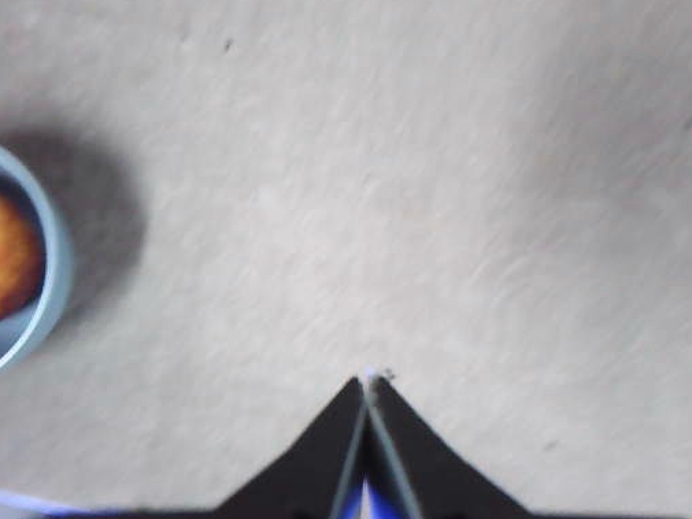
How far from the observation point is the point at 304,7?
13.59 inches

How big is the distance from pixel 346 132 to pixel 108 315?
0.16m

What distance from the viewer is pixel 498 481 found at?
12.20 inches

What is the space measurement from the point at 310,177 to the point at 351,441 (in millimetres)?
247

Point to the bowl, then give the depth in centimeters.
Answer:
(52, 277), 27.6 centimeters

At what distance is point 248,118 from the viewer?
0.34 m

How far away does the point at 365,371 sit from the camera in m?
0.32

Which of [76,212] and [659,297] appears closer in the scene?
[659,297]

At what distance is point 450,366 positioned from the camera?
318mm

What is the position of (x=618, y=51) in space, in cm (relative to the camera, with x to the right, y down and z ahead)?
(14.8, -11.3, 33.4)

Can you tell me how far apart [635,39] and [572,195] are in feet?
0.31

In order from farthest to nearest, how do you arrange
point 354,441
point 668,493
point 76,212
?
point 76,212
point 668,493
point 354,441

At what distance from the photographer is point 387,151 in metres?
0.33

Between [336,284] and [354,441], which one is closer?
[354,441]

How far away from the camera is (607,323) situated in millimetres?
317

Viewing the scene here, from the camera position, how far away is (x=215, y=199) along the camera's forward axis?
1.099 feet

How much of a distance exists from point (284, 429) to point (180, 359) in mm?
65

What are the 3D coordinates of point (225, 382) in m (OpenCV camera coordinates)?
(-0.063, 0.064, 0.323)
